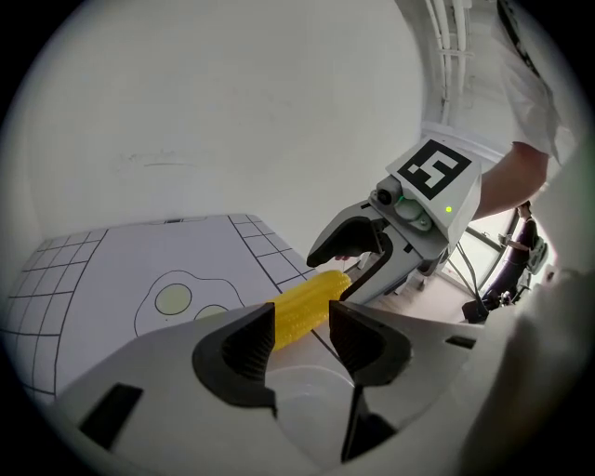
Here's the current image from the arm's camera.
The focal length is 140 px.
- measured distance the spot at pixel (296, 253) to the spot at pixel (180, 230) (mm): 246
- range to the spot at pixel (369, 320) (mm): 65
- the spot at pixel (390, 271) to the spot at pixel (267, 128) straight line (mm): 398
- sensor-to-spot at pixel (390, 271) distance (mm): 110
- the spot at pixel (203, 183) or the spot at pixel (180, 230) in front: spot at pixel (180, 230)
